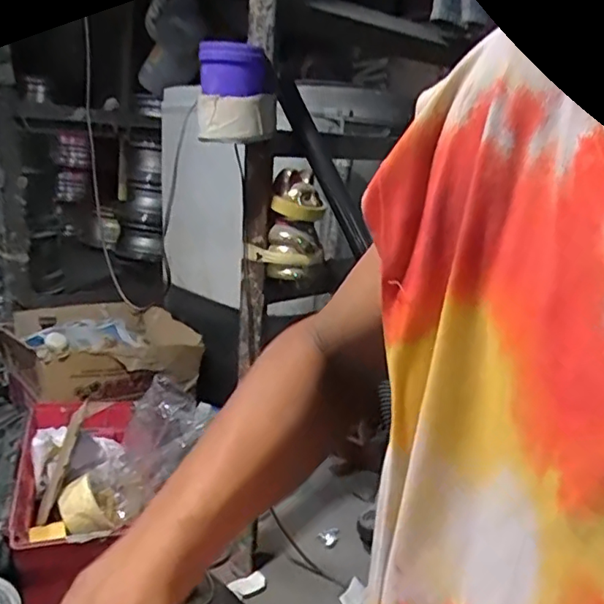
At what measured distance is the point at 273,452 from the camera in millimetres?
353

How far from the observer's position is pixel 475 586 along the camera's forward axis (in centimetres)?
26.7

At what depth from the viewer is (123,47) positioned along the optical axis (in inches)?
58.91

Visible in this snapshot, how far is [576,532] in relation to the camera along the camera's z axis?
0.648ft

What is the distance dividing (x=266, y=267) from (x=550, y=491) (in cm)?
61.3

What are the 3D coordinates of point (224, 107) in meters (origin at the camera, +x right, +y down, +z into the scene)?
(-0.089, -0.226, 0.672)

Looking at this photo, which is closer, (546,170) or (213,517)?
(546,170)

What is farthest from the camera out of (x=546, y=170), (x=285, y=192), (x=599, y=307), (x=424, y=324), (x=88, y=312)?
(x=88, y=312)

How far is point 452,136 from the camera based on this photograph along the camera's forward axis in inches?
10.50

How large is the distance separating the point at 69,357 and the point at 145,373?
15.6 cm

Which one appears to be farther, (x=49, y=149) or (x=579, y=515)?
(x=49, y=149)

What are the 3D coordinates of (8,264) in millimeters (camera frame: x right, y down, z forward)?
(-730, -94, 1444)

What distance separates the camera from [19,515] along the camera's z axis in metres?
0.783

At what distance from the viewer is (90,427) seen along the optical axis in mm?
1093

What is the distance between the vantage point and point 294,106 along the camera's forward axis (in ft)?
2.630

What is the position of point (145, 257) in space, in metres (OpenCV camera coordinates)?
(-0.675, -0.191, 2.500)

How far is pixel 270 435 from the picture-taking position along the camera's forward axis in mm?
357

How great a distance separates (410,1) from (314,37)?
327mm

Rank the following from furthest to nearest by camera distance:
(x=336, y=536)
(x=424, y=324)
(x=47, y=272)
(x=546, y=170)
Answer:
(x=47, y=272) > (x=336, y=536) > (x=424, y=324) > (x=546, y=170)

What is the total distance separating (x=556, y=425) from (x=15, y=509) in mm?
777

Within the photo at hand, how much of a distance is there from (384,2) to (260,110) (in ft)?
3.550

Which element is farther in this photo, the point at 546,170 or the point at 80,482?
the point at 80,482

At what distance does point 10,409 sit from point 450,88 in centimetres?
143.4
